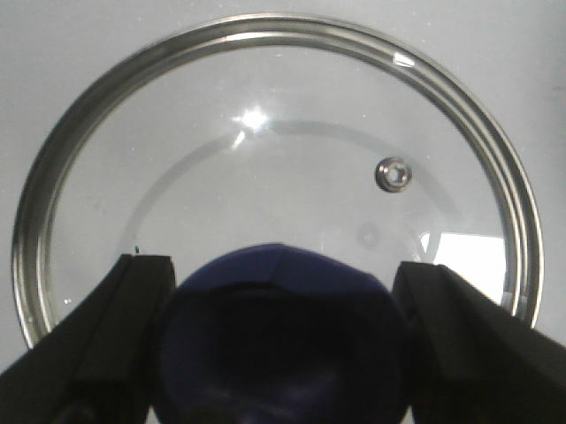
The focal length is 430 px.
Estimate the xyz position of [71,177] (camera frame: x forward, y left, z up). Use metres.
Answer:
(0.196, 0.095, 0.007)

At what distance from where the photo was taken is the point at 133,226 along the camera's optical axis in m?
0.199

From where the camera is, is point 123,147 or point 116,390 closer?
point 116,390

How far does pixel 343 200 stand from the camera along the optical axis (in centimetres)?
19.5

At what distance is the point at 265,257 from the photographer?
89 millimetres

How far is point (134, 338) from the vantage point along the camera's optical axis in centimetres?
7.9

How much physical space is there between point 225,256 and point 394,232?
0.125 m

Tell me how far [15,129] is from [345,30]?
150 millimetres

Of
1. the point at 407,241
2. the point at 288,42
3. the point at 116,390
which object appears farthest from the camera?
the point at 407,241

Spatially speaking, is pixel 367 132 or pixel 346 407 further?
pixel 367 132

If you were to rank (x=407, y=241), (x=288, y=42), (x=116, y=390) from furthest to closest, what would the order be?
(x=407, y=241), (x=288, y=42), (x=116, y=390)

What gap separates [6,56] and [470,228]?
0.713 ft

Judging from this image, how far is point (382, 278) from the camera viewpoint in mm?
201

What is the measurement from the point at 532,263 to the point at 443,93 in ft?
0.260

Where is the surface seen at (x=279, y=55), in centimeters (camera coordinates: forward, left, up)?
(18.6, 0.2, 5.9)

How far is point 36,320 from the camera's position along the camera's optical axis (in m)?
0.166

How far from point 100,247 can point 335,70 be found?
0.133m

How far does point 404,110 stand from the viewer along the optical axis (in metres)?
0.188

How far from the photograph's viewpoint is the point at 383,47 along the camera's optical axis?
17.8 cm

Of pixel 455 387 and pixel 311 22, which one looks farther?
pixel 311 22

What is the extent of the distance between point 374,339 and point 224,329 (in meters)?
0.030

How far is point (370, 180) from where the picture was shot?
194mm

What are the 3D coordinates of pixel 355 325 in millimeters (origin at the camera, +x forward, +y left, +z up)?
(86, -14, -26)
